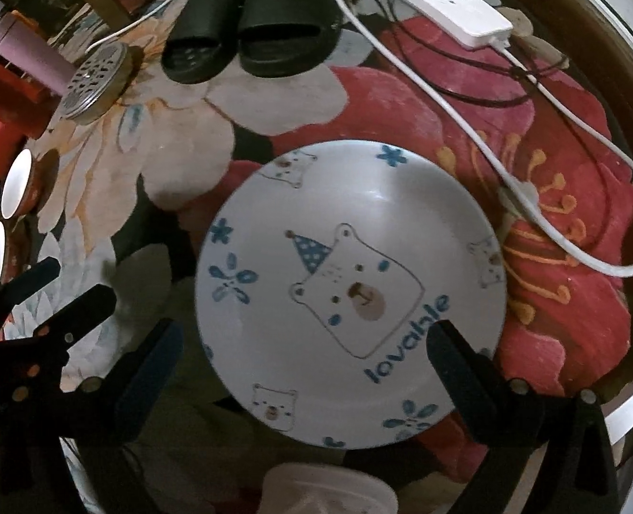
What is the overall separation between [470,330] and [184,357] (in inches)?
8.66

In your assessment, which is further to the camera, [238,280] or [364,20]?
[364,20]

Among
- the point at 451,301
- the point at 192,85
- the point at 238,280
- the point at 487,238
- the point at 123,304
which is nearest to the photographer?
the point at 487,238

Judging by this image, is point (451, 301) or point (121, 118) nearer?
point (451, 301)

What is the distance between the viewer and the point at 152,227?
9.60 inches

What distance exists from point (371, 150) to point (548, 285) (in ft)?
0.610

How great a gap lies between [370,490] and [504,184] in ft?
0.853

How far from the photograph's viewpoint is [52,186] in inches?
11.11

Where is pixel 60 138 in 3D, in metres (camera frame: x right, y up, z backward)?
(-0.400, 0.183, -0.296)

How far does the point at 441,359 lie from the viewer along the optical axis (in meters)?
0.098

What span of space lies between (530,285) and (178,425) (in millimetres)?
327

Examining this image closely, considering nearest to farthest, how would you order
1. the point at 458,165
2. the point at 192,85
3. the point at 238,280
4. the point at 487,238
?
the point at 487,238, the point at 238,280, the point at 458,165, the point at 192,85

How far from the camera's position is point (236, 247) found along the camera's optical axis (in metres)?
0.191

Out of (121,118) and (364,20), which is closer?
(364,20)

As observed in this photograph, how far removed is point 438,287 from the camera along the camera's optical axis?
174 millimetres

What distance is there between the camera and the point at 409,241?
0.180 m

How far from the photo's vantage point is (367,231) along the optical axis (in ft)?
0.612

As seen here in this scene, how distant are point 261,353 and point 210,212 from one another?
127 mm

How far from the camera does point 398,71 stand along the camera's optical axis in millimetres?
231

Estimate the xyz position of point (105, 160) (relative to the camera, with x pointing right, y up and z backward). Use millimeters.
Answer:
(-250, 113, -267)

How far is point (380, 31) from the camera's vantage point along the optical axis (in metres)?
0.241

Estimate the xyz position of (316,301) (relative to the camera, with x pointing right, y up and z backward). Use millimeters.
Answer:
(0, -28, -187)

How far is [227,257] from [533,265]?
0.783 feet
